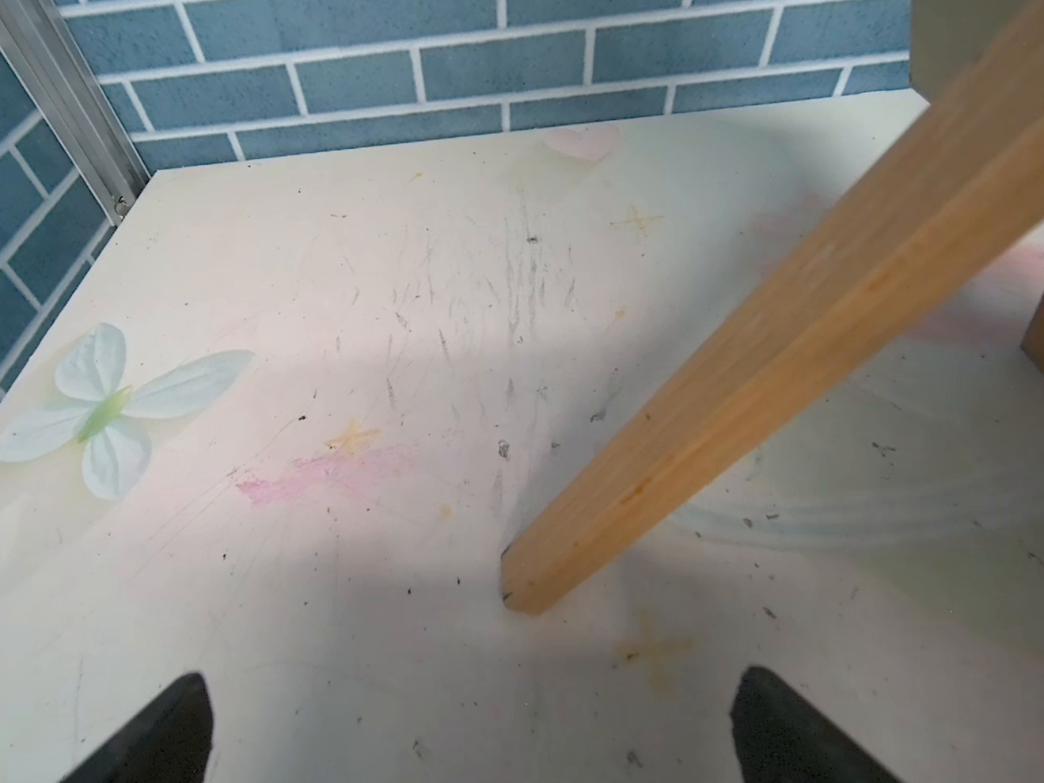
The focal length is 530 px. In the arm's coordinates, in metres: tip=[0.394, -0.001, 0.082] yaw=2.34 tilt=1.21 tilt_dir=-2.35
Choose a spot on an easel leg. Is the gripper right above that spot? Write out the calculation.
Easel leg: pixel (879, 279)
Going straight down, the gripper lands at: (493, 754)
Offset right in the picture ~ 0.064 m
Offset up in the picture ~ 0.035 m
Picture right, in the arm's axes = (cos(yaw), sin(yaw)) = (cos(2.34), sin(2.34)) = (-0.696, 0.718)
Picture up, in the arm's axes = (-sin(yaw), cos(yaw)) = (-0.718, -0.696)
Move = offset right * picture right + offset up * picture up = 0.064 * (-0.696, 0.718) + 0.035 * (-0.718, -0.696) = (-0.070, 0.022) m
New position = tip + move = (0.394, -0.001) + (-0.070, 0.022) = (0.324, 0.021) m
Length of the move = sqrt((-0.070)**2 + 0.022**2) = 0.073 m
Lined up (within 0.02 m)? 0.073 >= 0.02, so no
